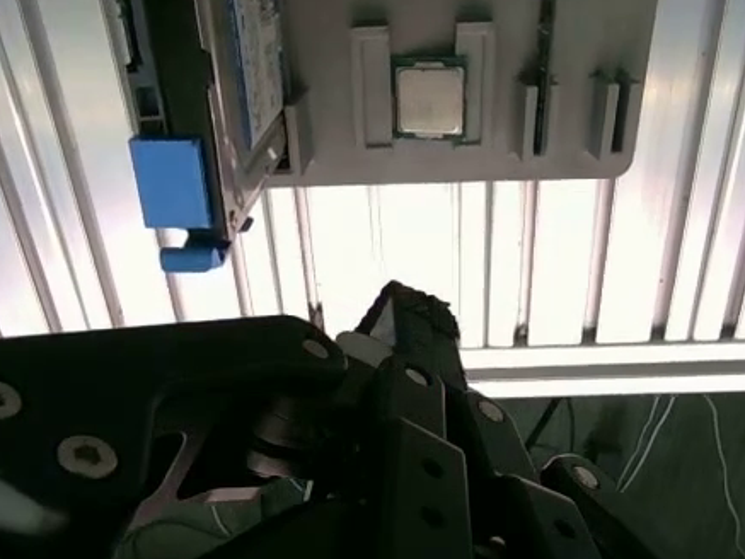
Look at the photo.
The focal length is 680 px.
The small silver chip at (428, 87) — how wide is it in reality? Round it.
About 0.03 meters
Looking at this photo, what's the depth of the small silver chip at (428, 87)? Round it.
About 0.31 meters
